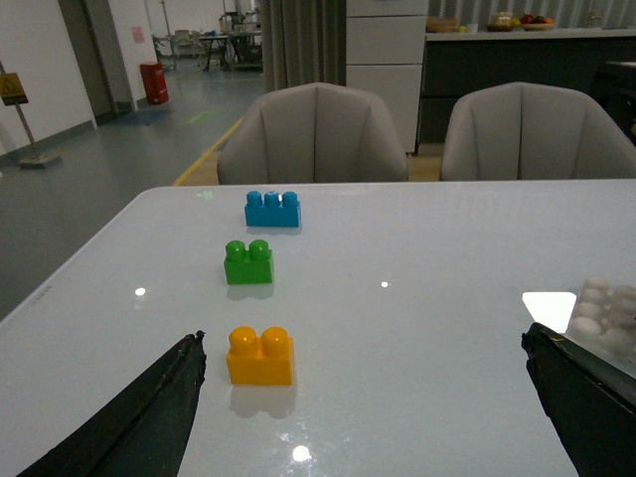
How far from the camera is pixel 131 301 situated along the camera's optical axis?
54.2 centimetres

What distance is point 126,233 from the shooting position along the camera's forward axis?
0.723 meters

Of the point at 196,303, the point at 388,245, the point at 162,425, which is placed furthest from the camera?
the point at 388,245

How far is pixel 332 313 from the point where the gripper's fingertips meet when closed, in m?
0.407

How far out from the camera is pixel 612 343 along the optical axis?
39.7 centimetres

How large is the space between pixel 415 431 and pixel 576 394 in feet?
1.019

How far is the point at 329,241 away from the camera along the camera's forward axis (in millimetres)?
667

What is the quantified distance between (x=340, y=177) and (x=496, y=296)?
0.593m

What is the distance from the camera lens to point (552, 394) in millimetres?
87

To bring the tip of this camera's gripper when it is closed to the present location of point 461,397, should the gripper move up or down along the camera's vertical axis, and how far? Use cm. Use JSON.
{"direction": "down", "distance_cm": 12.9}

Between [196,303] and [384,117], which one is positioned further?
[384,117]

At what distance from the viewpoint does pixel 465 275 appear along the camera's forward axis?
0.565 m

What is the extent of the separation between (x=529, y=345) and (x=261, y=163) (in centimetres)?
97.3

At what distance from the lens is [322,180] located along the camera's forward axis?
1.039 meters

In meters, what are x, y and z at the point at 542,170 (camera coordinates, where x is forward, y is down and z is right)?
(1.016, -0.190, 0.579)

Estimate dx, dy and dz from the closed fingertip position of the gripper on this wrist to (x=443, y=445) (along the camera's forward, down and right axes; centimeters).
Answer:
(24.2, 15.5, 10.1)

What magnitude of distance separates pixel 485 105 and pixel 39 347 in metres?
1.043

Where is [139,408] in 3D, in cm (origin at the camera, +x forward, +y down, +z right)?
(7.3, 3.1, -3.3)

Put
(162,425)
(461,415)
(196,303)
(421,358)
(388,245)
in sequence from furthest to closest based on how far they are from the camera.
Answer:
(388,245), (196,303), (421,358), (461,415), (162,425)

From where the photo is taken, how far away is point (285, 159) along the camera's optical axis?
40.49 inches

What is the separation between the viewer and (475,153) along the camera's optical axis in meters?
1.006

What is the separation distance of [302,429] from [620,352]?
321 mm

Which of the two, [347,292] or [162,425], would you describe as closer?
[162,425]

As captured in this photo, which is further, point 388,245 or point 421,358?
point 388,245

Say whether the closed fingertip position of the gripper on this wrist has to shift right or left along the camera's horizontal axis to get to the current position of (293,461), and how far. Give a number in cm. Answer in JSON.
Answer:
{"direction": "left", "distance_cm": 3.0}

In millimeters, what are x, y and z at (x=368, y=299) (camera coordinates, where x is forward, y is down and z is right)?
(526, 73, 67)

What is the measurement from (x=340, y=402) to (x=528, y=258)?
1.277ft
